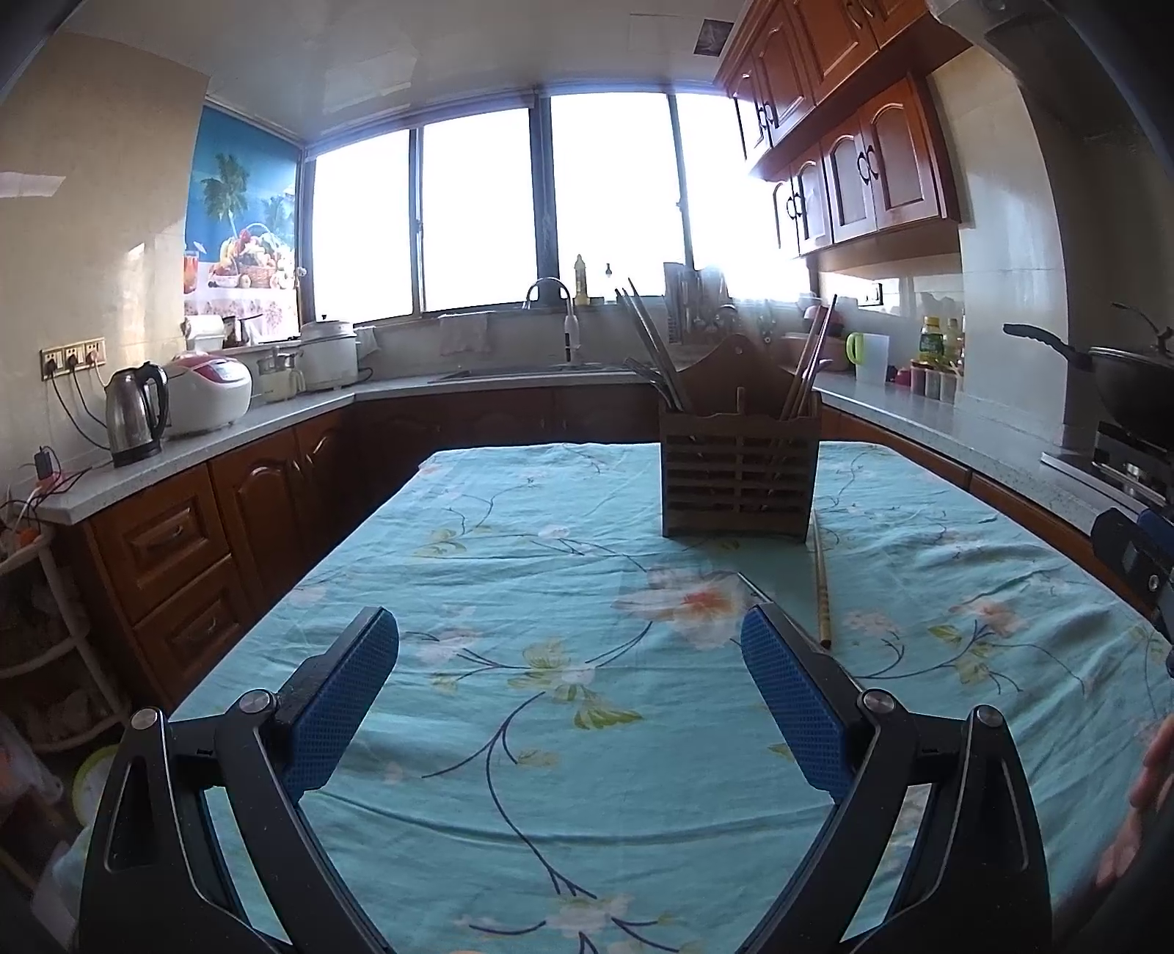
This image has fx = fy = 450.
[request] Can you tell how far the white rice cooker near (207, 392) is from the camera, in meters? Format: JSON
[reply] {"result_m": 0.884}
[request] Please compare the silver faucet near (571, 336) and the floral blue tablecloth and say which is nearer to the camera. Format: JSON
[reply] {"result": "floral blue tablecloth"}
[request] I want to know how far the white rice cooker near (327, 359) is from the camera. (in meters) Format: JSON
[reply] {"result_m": 1.654}
